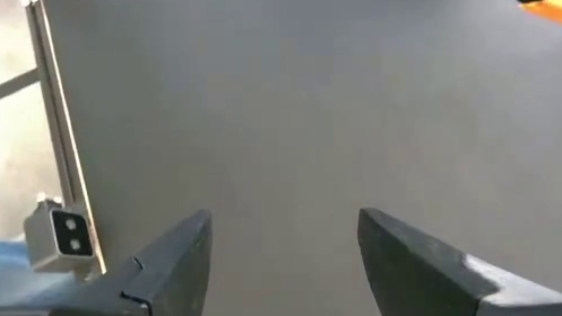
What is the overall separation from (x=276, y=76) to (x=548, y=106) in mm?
232

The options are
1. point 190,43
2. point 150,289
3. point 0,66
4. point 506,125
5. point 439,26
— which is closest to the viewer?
point 150,289

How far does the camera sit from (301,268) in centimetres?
29.4

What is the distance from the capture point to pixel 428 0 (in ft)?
1.193

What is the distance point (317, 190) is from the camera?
314 mm

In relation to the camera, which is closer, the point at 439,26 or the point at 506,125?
the point at 506,125

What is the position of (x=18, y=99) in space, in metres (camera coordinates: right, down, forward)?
(-1.082, -0.241, 1.453)

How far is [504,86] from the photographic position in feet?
1.069

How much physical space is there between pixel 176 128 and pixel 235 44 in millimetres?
104

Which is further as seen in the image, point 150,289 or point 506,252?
point 506,252

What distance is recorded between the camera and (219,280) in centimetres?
29.7

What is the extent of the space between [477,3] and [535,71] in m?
0.083

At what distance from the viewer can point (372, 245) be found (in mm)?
96

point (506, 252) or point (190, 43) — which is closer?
point (506, 252)

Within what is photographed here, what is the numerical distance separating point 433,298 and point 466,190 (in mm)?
258

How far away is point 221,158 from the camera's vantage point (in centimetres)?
33.4

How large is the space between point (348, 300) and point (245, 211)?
4.28 inches

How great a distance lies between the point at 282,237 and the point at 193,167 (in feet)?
0.338

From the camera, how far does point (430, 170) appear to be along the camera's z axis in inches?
12.15

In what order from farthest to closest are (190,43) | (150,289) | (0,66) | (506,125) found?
(0,66)
(190,43)
(506,125)
(150,289)

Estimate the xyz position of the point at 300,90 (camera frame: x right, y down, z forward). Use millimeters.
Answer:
(17, -62, 347)

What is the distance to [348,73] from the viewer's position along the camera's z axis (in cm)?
34.7

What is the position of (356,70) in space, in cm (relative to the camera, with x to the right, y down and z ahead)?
(6.9, -8.1, 34.8)
